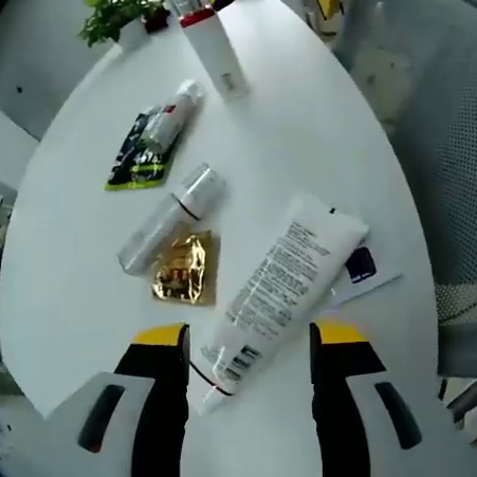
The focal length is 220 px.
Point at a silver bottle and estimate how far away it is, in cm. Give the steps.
Location: (170, 218)
Edge pixels: (156, 208), (181, 232)
Apparent size = √((181 - 156)² + (232 - 208)²) = 35 px
Actual size ≈ 3.1 cm
Distance from the camera = focal length · actual size / apparent size = 220 · 3.1 / 35 = 19.5 cm
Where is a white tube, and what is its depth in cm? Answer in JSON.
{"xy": [279, 281], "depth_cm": 14.1}
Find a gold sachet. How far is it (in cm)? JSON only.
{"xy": [184, 269], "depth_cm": 18.9}
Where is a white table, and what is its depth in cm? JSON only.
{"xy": [327, 107], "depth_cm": 20.5}
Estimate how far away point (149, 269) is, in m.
0.19
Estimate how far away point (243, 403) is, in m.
0.14
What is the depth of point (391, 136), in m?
0.18
